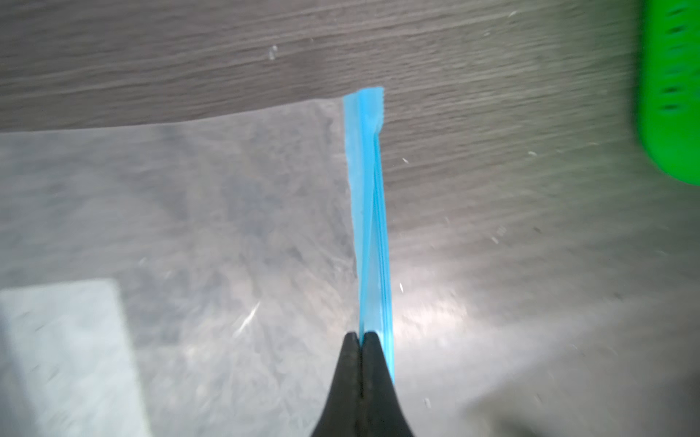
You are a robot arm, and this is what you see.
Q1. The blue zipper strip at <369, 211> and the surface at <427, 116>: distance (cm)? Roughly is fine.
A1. 5

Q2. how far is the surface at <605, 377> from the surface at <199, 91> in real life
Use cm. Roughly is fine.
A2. 26

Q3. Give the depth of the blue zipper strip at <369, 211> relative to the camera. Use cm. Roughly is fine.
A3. 12

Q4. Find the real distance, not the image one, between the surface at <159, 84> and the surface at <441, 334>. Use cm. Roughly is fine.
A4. 17

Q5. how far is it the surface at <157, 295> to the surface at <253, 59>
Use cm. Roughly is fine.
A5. 11

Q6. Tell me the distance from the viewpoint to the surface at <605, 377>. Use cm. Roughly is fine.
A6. 14

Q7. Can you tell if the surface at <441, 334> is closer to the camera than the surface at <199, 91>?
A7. No.

